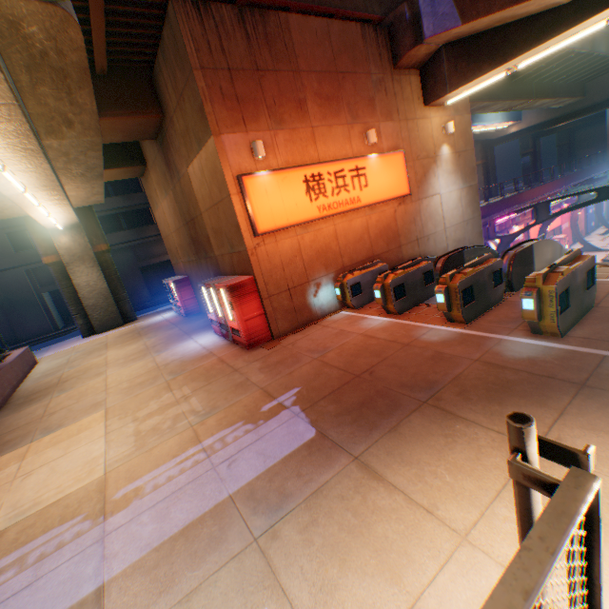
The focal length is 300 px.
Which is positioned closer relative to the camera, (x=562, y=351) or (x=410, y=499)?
(x=410, y=499)

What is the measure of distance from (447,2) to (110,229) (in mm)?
29048

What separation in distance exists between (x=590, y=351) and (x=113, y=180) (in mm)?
19437

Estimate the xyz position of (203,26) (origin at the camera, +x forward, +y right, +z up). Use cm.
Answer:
(752, -250, 687)

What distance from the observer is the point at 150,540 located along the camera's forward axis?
3.65 metres

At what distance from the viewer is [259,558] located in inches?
123

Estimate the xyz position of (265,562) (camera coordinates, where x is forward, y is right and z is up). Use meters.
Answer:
(3.07, -0.39, -2.60)

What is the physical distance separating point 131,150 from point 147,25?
7072 mm

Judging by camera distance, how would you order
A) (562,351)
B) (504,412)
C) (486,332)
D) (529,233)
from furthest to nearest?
(529,233)
(486,332)
(562,351)
(504,412)

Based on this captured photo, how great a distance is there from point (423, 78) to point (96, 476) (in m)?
15.5

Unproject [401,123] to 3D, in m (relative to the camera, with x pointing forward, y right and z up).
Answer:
(11.45, 3.63, 6.82)

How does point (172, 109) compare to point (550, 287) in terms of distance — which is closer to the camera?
point (550, 287)

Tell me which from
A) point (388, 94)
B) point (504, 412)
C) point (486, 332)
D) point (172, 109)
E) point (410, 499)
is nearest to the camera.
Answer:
point (410, 499)

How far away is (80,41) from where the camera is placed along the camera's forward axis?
6027 mm

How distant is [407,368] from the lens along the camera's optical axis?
5.83 m

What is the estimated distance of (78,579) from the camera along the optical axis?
3.42 metres

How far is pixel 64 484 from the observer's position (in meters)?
5.12

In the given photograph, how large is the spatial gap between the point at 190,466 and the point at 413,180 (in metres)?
12.1

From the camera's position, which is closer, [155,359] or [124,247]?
[155,359]

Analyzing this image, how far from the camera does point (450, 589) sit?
2.49 meters

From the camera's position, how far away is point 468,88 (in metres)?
11.1

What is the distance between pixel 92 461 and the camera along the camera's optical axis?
5582 millimetres

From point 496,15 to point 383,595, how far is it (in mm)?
12769
